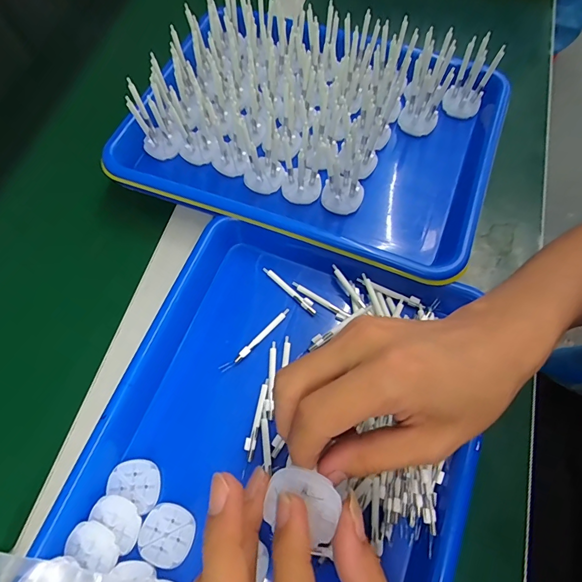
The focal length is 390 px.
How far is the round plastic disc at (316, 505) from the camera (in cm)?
17.9
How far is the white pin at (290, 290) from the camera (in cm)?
33.1
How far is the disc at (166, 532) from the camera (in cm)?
26.3
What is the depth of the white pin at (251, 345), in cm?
31.4
